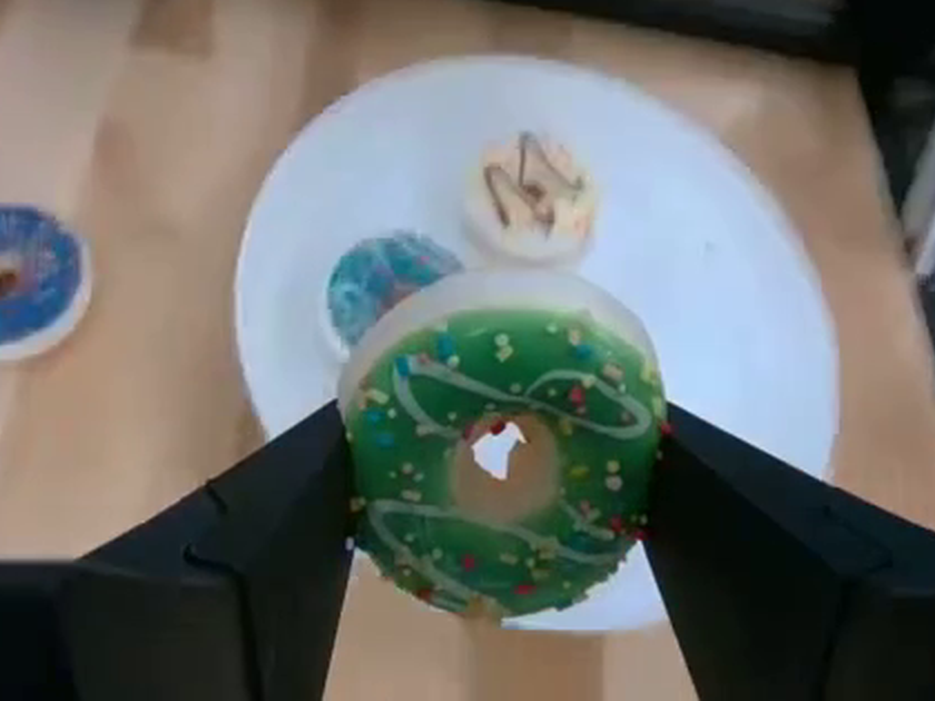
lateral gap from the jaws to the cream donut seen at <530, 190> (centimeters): 2.4 right
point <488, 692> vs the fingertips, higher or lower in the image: lower
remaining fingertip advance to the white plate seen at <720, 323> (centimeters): 14.3
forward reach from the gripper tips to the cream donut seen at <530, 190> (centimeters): 16.0
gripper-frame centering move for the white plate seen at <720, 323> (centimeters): 9.1 right, 3.7 down
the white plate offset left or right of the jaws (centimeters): 9.1 right
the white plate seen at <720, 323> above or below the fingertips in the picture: above
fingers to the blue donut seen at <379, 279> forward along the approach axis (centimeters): 12.2
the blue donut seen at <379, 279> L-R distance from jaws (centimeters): 2.8 left
